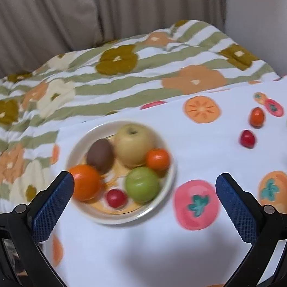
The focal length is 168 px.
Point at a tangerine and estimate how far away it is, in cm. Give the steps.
Location: (158, 159)
Edges: (148, 152), (169, 167)
Size in the image = sqrt((169 - 148)**2 + (167 - 152)**2) = 26 px
Actual size ~ 3.8 cm
Distance = focal length * actual size / size in the image = 168 * 3.8 / 26 = 24.6 cm
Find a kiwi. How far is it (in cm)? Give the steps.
Location: (100, 155)
Edges: (90, 146), (113, 163)
Size in the image = sqrt((113 - 90)**2 + (163 - 146)**2) = 29 px
Actual size ~ 5.1 cm
Distance = focal length * actual size / size in the image = 168 * 5.1 / 29 = 29.5 cm
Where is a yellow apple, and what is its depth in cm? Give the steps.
Location: (133, 145)
Edges: (120, 162), (144, 126)
Size in the image = sqrt((144 - 120)**2 + (162 - 126)**2) = 43 px
Actual size ~ 7.0 cm
Distance = focal length * actual size / size in the image = 168 * 7.0 / 43 = 27.3 cm
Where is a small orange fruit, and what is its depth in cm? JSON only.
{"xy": [256, 117], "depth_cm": 28.5}
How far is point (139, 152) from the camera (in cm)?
25.4
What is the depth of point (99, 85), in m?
0.788
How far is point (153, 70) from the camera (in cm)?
78.5
